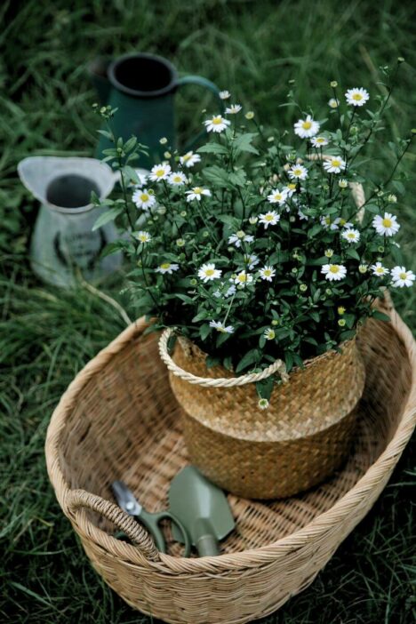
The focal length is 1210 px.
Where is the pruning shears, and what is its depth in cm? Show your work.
Pixel: (148, 517)
Endpoints: (111, 486), (189, 550)
Apparent span = √((189 − 111)² + (550 − 486)²) = 101 px
Actual span ≈ 12.8 cm
Distance from the camera = focal length × actual span / apparent span = 1210 × 12.8 / 101 = 153.3 cm
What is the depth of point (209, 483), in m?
1.566
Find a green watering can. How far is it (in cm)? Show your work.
Pixel: (142, 100)
Endpoints: (116, 60), (174, 148)
Apparent span = √((174 − 116)² + (148 − 60)²) = 105 px
Actual span ≈ 16.7 cm
Distance from the camera = focal length × actual span / apparent span = 1210 × 16.7 / 105 = 192.4 cm
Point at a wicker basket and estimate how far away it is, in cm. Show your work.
Pixel: (272, 431)
Endpoints: (183, 417), (354, 424)
Apparent span = √((354 − 183)² + (424 − 417)²) = 171 px
Actual span ≈ 20.6 cm
Distance from the camera = focal length × actual span / apparent span = 1210 × 20.6 / 171 = 145.8 cm
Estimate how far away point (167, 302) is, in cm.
142.1
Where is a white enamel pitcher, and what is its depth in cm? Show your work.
Pixel: (69, 218)
Endpoints: (61, 157), (74, 284)
Apparent span = √((74 − 61)² + (284 − 157)²) = 128 px
Actual span ≈ 19.6 cm
Distance from the camera = focal length × actual span / apparent span = 1210 × 19.6 / 128 = 185.3 cm
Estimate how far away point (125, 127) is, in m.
1.876
